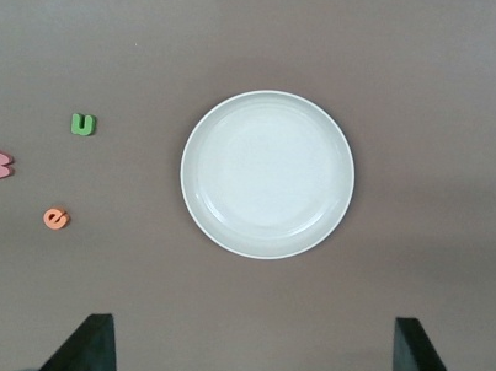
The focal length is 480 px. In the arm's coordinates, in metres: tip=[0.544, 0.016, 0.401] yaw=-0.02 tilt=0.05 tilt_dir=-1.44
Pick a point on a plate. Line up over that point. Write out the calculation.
Plate: at (266, 166)
Where the gripper would land: (274, 151)
Gap right in the image ≈ -0.011 m
Gap up in the image ≈ -0.018 m
Image right, in the arm's axes = (cos(yaw), sin(yaw)) = (cos(-0.02), sin(-0.02)) = (1.000, -0.020)
Image up, in the arm's axes = (-sin(yaw), cos(yaw)) = (0.020, 1.000)
Move = gap right × image right + gap up × image up = -0.011 × (1.000, -0.020) + (-0.018) × (0.020, 1.000) = (-0.011, -0.018) m
Goal = tip + move = (0.544, 0.016) + (-0.011, -0.018) = (0.533, -0.002) m
Length of the move = √((-0.011)² + (-0.018)²) = 0.021 m
Lined up before the move (within 0.02 m)? 0.021 ≥ 0.02, so no
